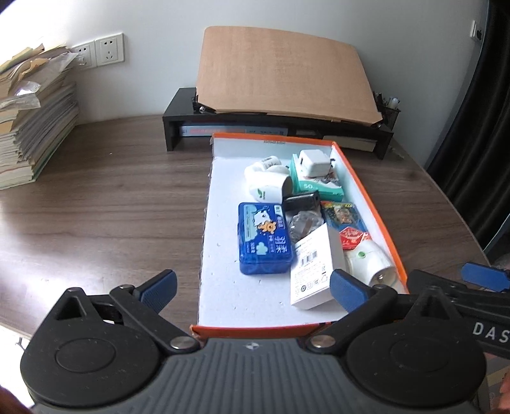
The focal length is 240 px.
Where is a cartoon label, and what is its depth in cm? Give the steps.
Pixel: (264, 239)
Opposite edges: (244, 230), (284, 228)
Size in pixels = √((284 − 244)² + (230 − 228)²) = 40 px
Physical size ≈ 4.7 cm
Distance = focal length × physical size ÷ size in pixels = 240 × 4.7 ÷ 40 = 28.2 cm
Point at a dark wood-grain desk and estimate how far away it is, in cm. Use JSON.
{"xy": [111, 203], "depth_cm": 32.2}
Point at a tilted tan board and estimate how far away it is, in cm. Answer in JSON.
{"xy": [280, 70], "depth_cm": 42.0}
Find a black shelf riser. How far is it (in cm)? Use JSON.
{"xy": [178, 117], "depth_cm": 38.3}
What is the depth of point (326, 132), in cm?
47.0
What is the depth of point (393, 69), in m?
0.511
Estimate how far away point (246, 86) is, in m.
0.403
